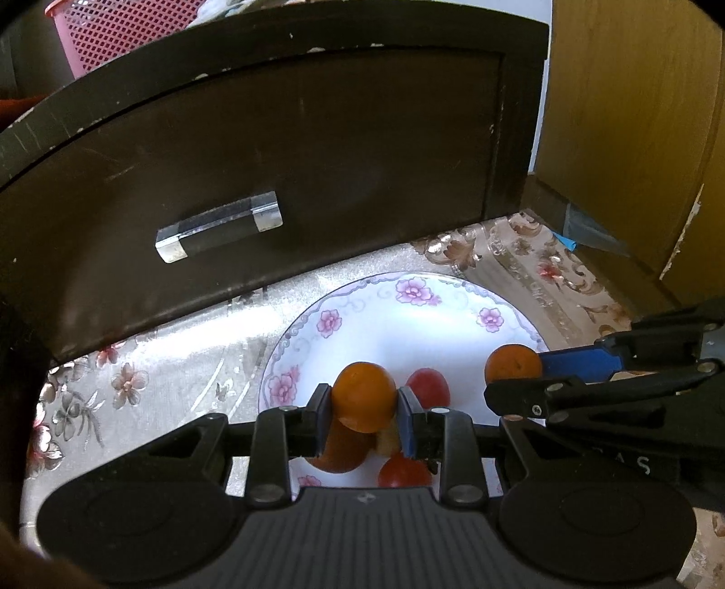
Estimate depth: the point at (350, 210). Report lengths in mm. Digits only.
247
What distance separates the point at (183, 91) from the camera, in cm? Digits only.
14.2
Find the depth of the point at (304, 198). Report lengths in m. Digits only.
0.226
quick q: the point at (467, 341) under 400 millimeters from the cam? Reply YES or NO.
YES
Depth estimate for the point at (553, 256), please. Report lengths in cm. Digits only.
28.1
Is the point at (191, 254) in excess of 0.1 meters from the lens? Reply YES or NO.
YES
